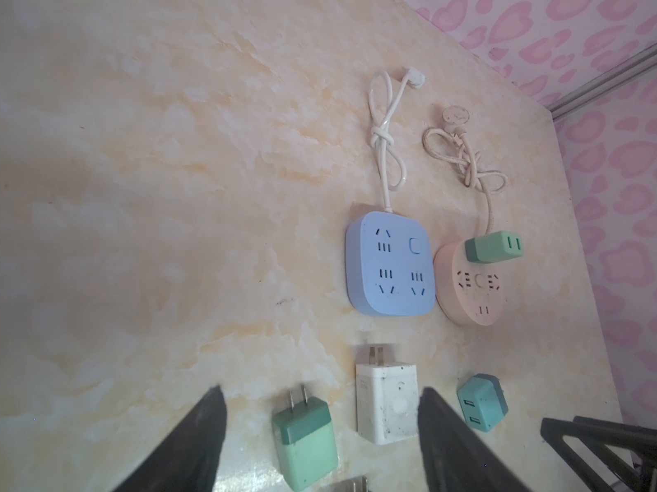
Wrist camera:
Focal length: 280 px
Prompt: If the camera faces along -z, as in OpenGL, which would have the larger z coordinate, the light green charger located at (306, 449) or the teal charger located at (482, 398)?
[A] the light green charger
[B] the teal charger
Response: A

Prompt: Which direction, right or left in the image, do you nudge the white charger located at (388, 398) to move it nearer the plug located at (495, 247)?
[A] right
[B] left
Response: A

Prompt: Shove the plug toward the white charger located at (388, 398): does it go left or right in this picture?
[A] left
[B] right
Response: A

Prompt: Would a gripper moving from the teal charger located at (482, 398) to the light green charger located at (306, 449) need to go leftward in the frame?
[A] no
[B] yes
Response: B

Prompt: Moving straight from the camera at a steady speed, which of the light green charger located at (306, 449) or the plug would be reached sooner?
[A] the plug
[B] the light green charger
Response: B

